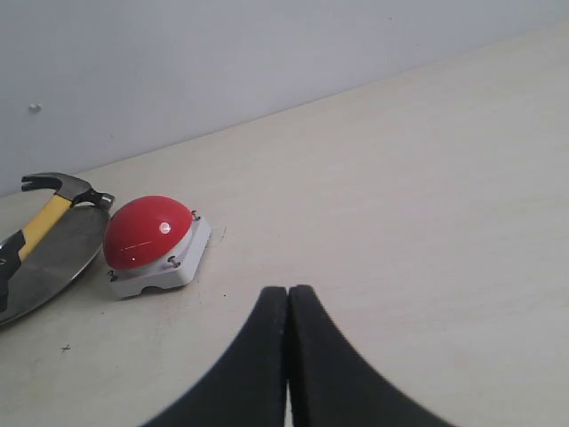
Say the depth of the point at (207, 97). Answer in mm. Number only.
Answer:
689
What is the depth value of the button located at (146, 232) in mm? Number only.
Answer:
419
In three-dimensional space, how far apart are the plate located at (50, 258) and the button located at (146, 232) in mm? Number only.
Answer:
227
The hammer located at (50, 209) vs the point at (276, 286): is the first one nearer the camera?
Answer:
no
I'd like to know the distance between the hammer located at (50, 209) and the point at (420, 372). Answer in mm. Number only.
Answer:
418
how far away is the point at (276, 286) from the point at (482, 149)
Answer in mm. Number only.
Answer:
249
